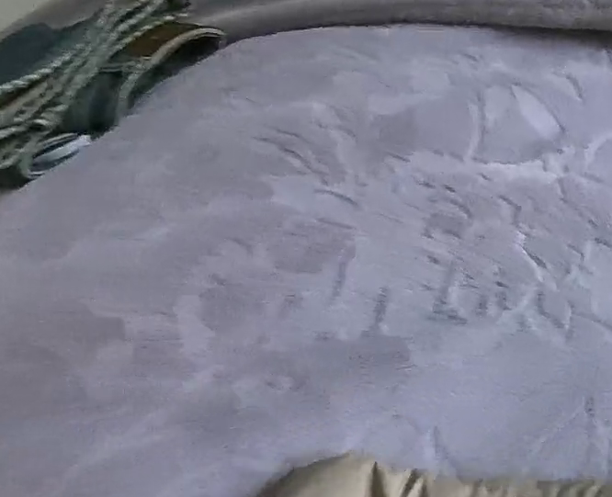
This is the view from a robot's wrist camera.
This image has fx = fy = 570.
<question>The spot at (x=26, y=332) is how far from the camera?
[1] 10.6 centimetres
[2] 21.4 centimetres
[3] 5.3 centimetres</question>
<answer>2</answer>
<question>Report the point-to-point distance between the spot at (x=169, y=484) and the spot at (x=493, y=66).
[1] 43.5 centimetres
[2] 132.5 centimetres
[3] 24.9 centimetres
[4] 75.9 centimetres</question>
<answer>3</answer>
<question>Is it the case that the spot at (x=493, y=260) is closer to the camera than the spot at (x=169, y=484)?
[1] Yes
[2] No</question>
<answer>2</answer>
<question>How far are the spot at (x=384, y=155) and the spot at (x=26, y=332) from each other?
[1] 24.9 centimetres
[2] 16.3 centimetres</question>
<answer>2</answer>
<question>Depth-wise, the spot at (x=595, y=357) or the spot at (x=460, y=88): which comes first?
[1] the spot at (x=460, y=88)
[2] the spot at (x=595, y=357)</question>
<answer>2</answer>
<question>Work out which of the spot at (x=493, y=66) and the spot at (x=384, y=155) is closer to the camera.
[1] the spot at (x=493, y=66)
[2] the spot at (x=384, y=155)</question>
<answer>2</answer>
